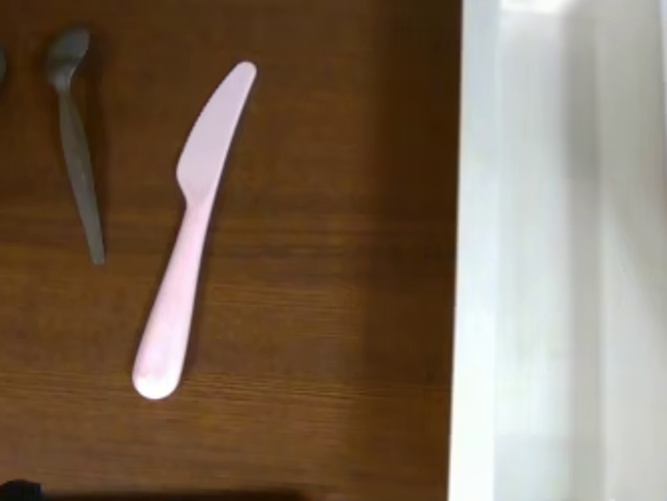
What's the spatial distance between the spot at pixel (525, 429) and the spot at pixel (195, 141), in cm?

My estimate is 21.1cm.

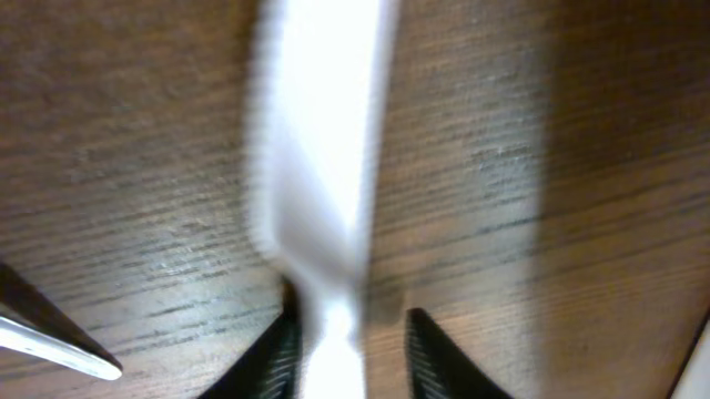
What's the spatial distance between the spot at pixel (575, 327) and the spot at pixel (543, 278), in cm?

My estimate is 2.8cm.

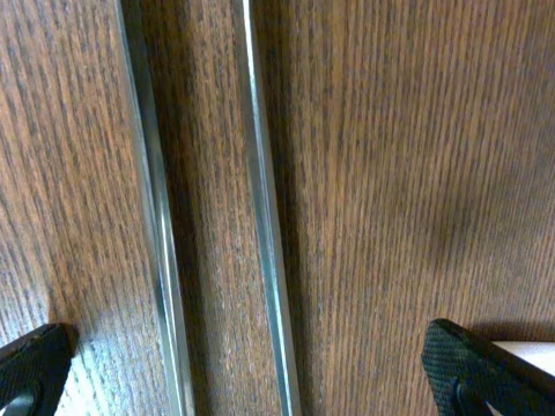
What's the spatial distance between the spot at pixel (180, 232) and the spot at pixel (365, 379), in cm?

My estimate is 7.7cm.

